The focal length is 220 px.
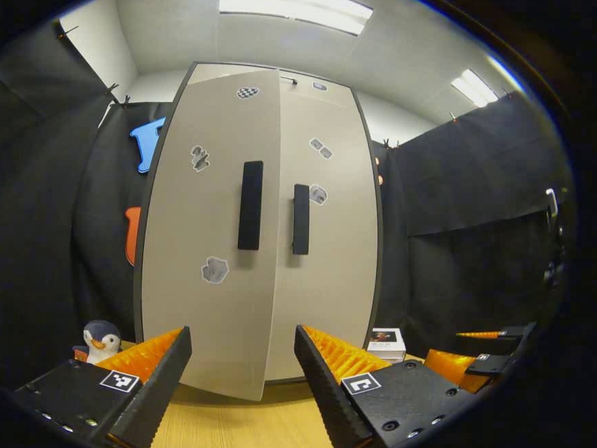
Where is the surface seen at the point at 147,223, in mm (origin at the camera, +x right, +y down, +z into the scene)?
(-268, -4, 323)

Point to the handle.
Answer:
(250, 205)

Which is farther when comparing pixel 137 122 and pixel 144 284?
pixel 137 122

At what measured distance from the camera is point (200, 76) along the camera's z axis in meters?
0.435

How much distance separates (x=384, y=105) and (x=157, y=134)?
1654mm

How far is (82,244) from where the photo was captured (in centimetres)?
52.6

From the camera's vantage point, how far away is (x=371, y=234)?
49.0 cm

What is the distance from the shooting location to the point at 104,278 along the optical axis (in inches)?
22.44

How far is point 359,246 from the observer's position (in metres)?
0.468

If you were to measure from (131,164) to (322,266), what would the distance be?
3.063ft

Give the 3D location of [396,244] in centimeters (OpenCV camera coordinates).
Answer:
(56.0, 11.8, 113.8)

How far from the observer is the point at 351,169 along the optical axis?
497 mm

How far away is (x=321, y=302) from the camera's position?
41.2 cm

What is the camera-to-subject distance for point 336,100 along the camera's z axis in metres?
0.549

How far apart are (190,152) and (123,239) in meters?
0.620

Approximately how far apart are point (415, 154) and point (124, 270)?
164.8 cm

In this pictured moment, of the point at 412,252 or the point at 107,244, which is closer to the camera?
the point at 107,244

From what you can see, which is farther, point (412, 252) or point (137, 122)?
point (412, 252)
